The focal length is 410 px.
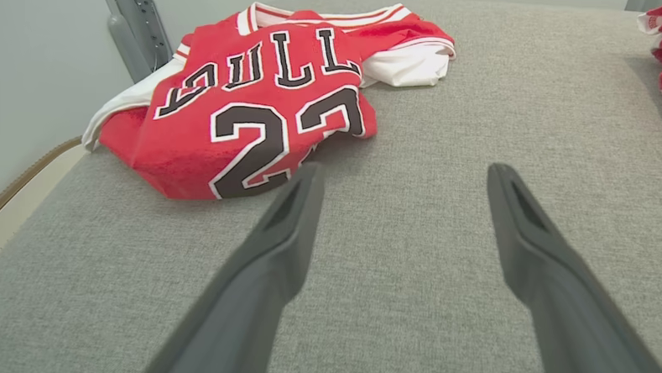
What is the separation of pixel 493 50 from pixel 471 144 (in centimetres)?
13.7

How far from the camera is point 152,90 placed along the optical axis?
284 millimetres

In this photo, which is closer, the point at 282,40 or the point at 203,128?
the point at 203,128

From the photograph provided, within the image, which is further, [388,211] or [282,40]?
[282,40]

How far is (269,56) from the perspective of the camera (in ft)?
0.907

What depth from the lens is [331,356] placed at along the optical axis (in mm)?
203

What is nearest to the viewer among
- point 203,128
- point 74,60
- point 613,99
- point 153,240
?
point 203,128

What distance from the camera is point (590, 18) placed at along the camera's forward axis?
1.311 ft

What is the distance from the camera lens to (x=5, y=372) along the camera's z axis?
0.757 feet

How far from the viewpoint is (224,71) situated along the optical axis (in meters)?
0.287

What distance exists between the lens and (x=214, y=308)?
0.070m

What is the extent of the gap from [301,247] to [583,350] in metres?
0.053

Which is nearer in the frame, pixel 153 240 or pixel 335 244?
pixel 335 244

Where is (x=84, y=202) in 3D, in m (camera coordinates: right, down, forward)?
(-0.159, 0.010, 0.290)

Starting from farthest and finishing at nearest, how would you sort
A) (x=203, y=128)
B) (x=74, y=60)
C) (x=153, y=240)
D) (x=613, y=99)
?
1. (x=74, y=60)
2. (x=613, y=99)
3. (x=153, y=240)
4. (x=203, y=128)

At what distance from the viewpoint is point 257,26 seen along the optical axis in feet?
1.280

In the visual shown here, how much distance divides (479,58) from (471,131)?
0.346 ft

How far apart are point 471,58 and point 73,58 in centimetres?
65.6

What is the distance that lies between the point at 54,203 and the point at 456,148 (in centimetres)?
27.5

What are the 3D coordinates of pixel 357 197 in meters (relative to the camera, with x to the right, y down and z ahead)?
(0.016, 0.007, 0.253)

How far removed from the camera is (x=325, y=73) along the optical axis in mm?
259

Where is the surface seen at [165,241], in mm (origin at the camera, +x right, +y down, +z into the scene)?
(-94, 31, 253)

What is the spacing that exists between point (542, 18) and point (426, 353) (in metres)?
0.381
